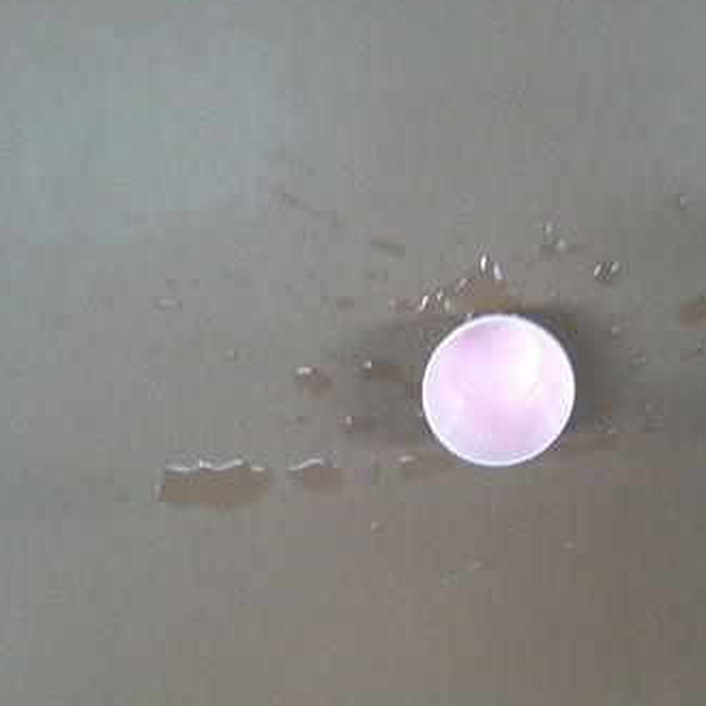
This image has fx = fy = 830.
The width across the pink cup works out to 3.1 in.
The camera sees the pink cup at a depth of 17.1 in.
